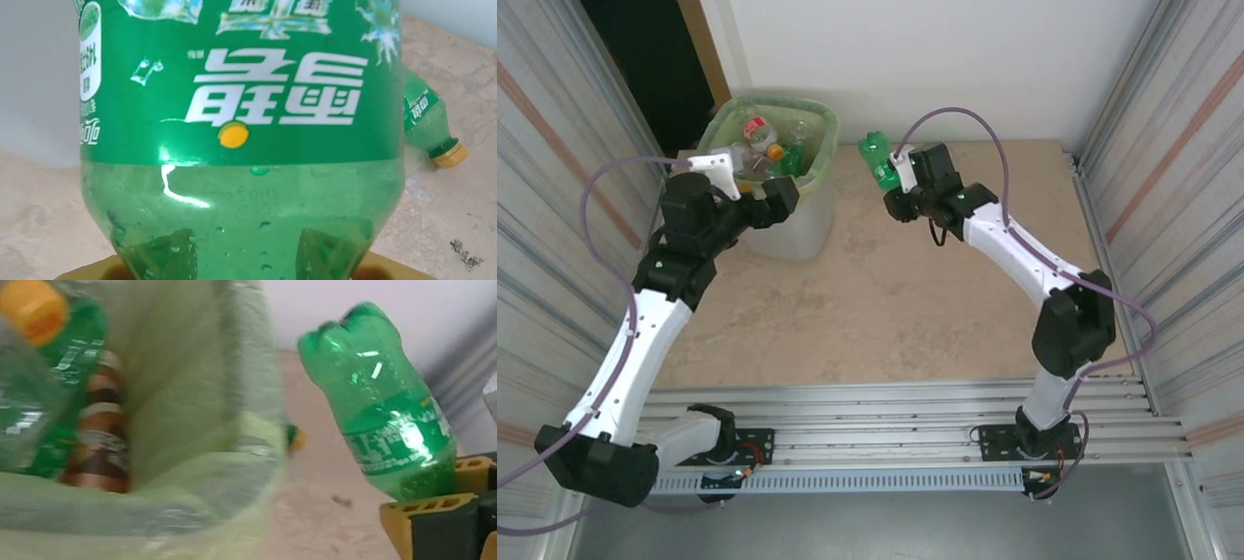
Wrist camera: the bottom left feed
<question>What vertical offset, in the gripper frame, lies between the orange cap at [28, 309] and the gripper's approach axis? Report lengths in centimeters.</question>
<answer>up by 0.5 centimeters</answer>
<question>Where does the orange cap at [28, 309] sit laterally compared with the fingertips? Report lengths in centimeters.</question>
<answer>left by 8.2 centimeters</answer>
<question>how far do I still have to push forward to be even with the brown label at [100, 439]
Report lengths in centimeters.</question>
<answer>~18.7 centimeters</answer>
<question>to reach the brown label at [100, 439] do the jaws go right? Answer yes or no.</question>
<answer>no</answer>
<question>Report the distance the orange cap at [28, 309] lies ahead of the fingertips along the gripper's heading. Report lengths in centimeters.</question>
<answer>~12.8 centimeters</answer>
